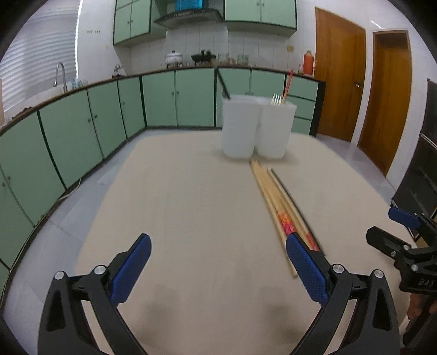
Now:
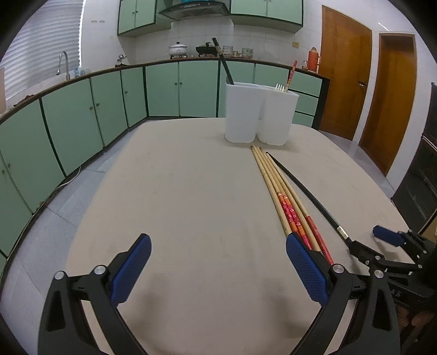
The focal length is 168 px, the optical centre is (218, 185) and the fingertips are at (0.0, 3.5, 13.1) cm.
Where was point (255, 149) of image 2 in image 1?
[254, 164]
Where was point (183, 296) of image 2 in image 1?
[185, 305]
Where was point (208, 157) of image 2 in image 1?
[207, 175]
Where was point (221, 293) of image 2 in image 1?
[221, 303]
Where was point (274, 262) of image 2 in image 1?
[273, 272]
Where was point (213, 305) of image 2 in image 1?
[214, 314]
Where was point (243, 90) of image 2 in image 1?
[239, 105]
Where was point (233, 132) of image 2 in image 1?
[232, 147]
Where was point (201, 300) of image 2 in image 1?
[202, 309]
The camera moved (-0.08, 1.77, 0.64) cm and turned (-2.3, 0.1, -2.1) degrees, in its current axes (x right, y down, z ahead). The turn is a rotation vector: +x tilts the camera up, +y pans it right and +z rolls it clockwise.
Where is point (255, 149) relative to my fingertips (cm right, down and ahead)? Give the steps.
Match in image 1: (254, 164)
Lens distortion: small
With the camera's turn undone = (254, 164) rotated by (2.3, -0.1, 2.1) degrees = (255, 158)
Disparity in y = 158 − 149 = 9 px, too small to triangulate
Depth by eye ≈ 32.1 cm
Right of the camera ≈ 7.4 cm
Down from the camera ≈ -7.1 cm
Offset = (right, down, depth) − fingertips = (7.4, -7.1, 32.1) − (0.0, 3.5, 13.1) = (7.4, -10.6, 19.0) cm
Between the fingers? no
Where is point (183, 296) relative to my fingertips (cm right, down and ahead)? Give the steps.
Match in image 1: (185, 305)
Lens distortion: too large to triangulate
Depth by eye ≈ 12.3 cm
Right of the camera ≈ -3.0 cm
Down from the camera ≈ 9.8 cm
Offset = (right, down, depth) − fingertips = (-3.0, 9.8, 12.3) − (0.0, 3.5, 13.1) = (-3.0, 6.3, -0.8) cm
Between the fingers? no
